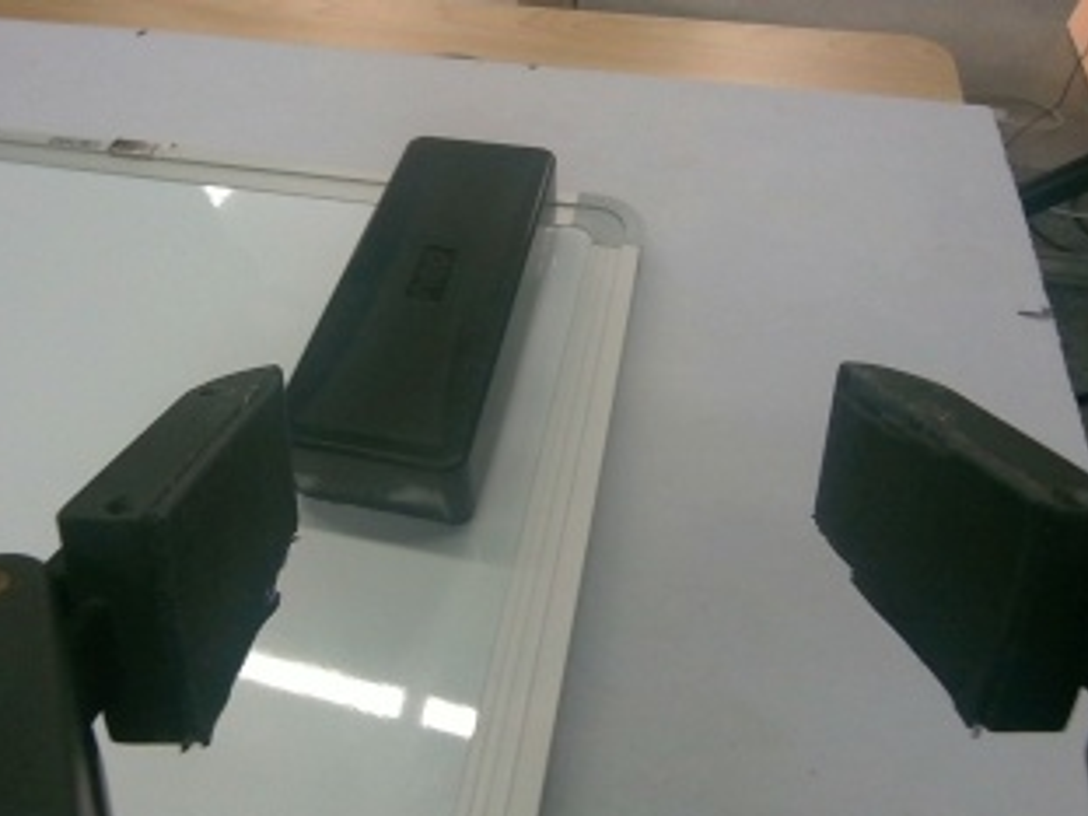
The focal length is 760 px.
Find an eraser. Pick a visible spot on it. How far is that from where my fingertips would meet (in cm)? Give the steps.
Where the fingertips would meet: pixel (562, 464), depth ≈ 11.2 cm
Eraser: pixel (421, 320), depth ≈ 20.2 cm
Ahead = object depth - fingertip depth = 20.2 - 11.2 = 9.0 cm
Right of the fingertips ≈ -3.0 cm
Down from the fingertips ≈ -3.3 cm
Straight-line distance = √(ahead² + right² + down²) = √(9.0² + (-3.0)² + (-3.3)²) = 10.0 cm
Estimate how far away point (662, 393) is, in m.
0.234
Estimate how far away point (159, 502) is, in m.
0.069
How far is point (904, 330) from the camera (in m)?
0.248
